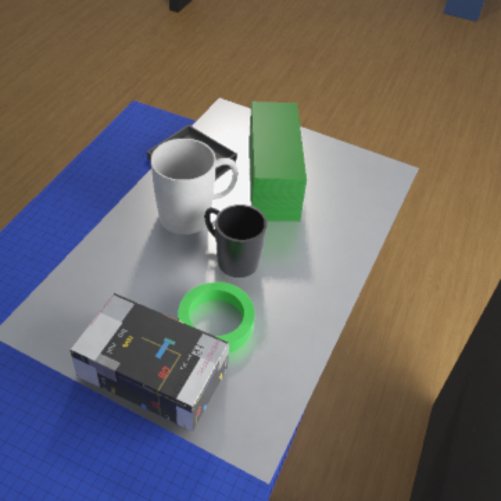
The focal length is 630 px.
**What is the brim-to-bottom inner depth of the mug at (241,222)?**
0.085 m.

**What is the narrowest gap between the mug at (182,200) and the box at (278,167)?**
0.023 m.

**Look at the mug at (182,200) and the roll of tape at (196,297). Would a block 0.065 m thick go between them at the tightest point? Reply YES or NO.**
YES.

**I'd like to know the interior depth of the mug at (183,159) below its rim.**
0.116 m.

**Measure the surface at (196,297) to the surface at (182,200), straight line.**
0.147 m.

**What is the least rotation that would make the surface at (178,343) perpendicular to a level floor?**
90 degrees.

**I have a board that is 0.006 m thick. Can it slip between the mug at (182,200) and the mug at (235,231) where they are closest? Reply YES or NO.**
YES.

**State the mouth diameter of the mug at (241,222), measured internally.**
0.068 m.

